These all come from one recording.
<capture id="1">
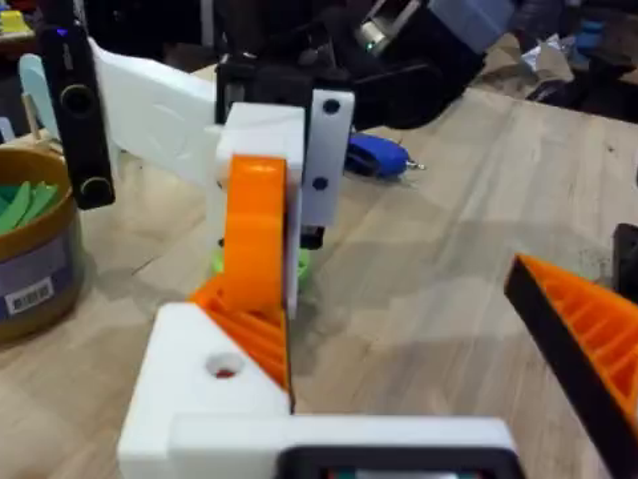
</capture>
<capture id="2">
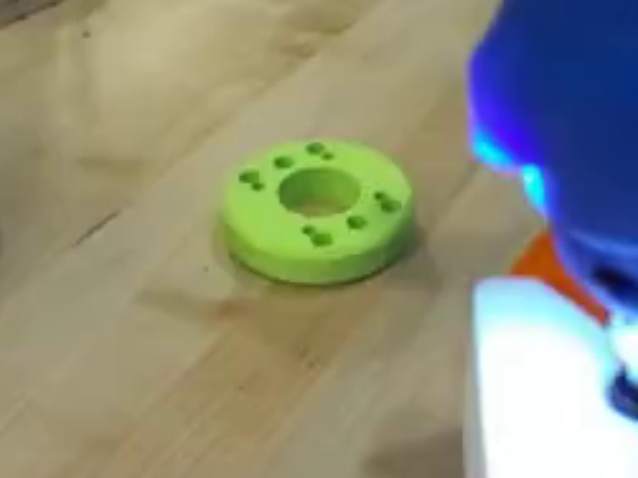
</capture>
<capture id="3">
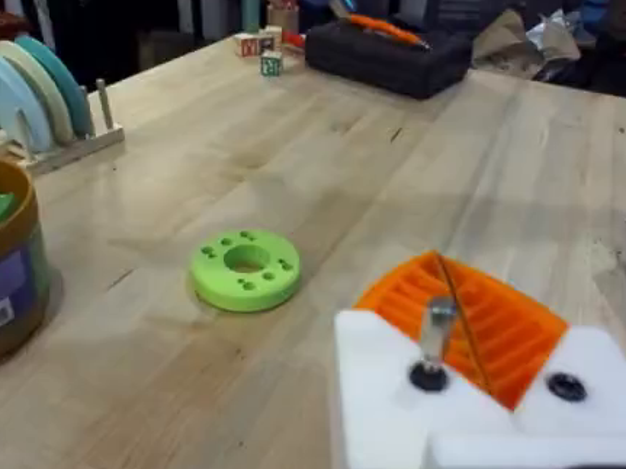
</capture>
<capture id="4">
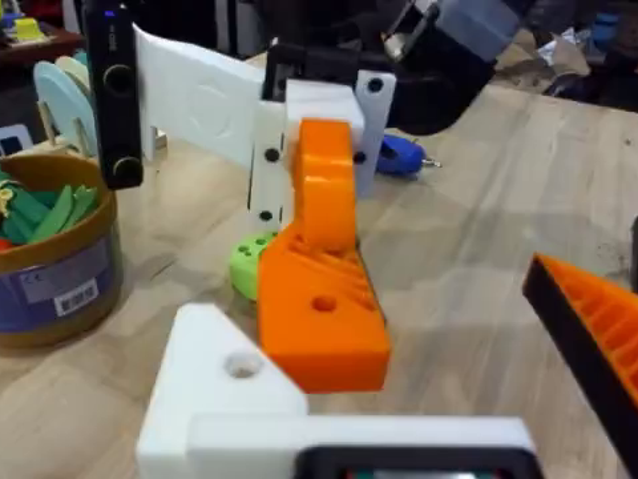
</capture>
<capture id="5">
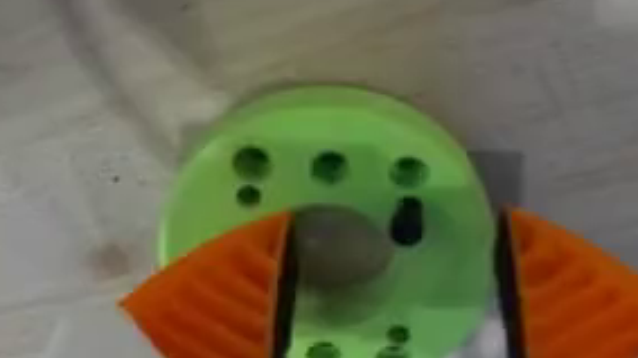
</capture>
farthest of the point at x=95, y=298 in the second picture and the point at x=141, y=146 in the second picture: the point at x=141, y=146 in the second picture
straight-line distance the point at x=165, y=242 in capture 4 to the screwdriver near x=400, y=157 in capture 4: 0.286 m
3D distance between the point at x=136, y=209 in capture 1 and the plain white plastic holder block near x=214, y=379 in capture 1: 0.396 m
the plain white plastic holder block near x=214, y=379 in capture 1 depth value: 0.147 m
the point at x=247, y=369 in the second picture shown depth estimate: 0.377 m
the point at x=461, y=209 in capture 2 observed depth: 0.448 m
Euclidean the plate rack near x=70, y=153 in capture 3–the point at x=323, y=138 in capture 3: 0.292 m
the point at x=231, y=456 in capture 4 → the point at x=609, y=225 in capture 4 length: 0.561 m
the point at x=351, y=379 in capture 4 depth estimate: 0.140 m
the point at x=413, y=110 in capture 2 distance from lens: 0.516 m
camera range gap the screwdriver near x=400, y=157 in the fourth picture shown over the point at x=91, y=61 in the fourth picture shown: 0.298 m
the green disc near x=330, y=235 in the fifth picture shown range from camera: 0.226 m
